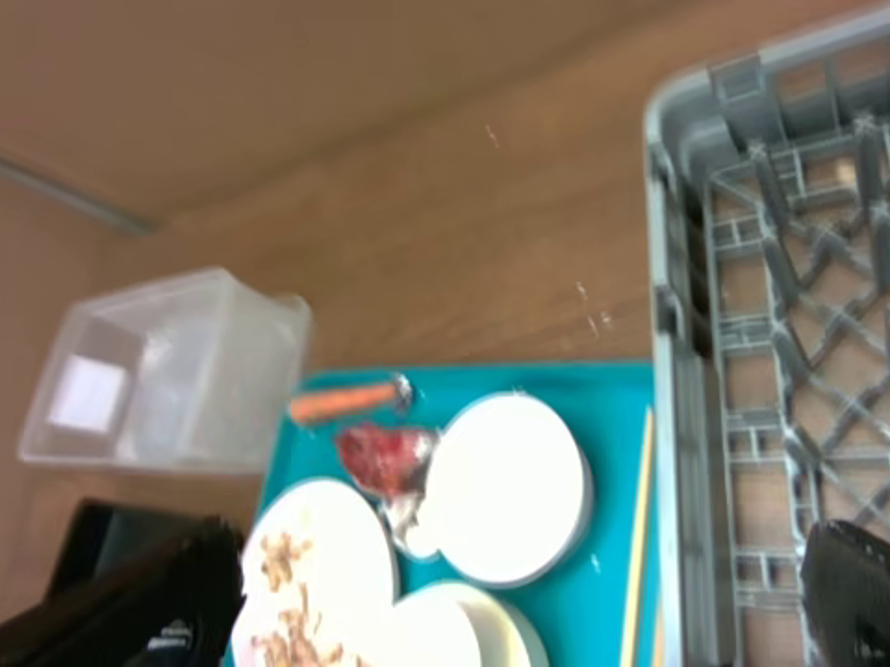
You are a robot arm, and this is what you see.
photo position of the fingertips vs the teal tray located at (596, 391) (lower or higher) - lower
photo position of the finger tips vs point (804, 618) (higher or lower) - higher
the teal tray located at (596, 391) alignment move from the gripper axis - right 5.1 cm; down 15.1 cm
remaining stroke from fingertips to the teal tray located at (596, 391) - 30.9 cm
